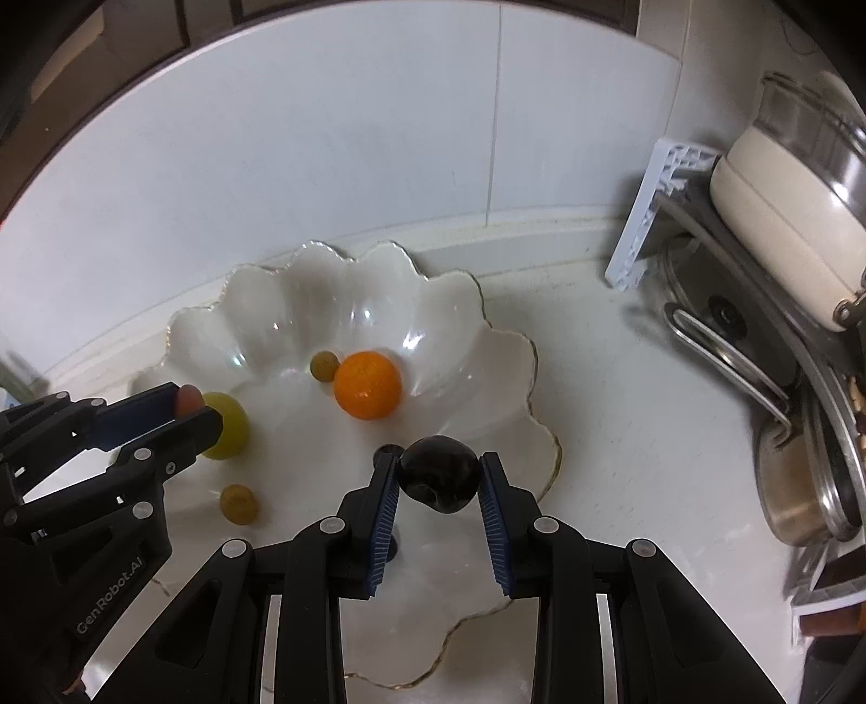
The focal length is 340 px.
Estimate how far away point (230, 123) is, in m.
0.14
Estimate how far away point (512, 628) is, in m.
0.16
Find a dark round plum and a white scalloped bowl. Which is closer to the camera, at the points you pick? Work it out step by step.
Dark round plum: at (440, 482), depth ≈ 10.6 cm
White scalloped bowl: at (483, 328), depth ≈ 19.8 cm
Compare the depths: 10.6 < 19.8
Closer: dark round plum
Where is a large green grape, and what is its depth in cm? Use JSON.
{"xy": [231, 428], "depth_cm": 19.0}
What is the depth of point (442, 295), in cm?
21.3
